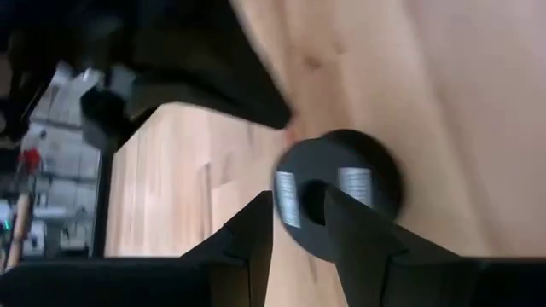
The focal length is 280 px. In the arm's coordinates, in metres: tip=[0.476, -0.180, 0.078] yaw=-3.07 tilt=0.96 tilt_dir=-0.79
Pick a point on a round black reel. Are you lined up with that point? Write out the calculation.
Round black reel: pixel (344, 160)
Spot straight below the gripper: (381, 217)
Error right in the picture: about 0.001 m
Error up in the picture: about 0.026 m
Picture right, in the arm's axes = (cos(yaw), sin(yaw)) = (cos(-3.07), sin(-3.07)) = (-0.997, -0.072)
Picture up, in the arm's axes = (-sin(yaw), cos(yaw)) = (0.072, -0.997)
Move = error right * picture right + error up * picture up = 0.001 * (-0.997, -0.072) + 0.026 * (0.072, -0.997) = (0.001, -0.026) m
New position = tip + move = (0.476, -0.180) + (0.001, -0.026) = (0.477, -0.206) m
Distance to move = sqrt(0.001^2 + (-0.026)^2) = 0.026 m
Lined up (within 0.02 m)? 0.026 >= 0.02, so no
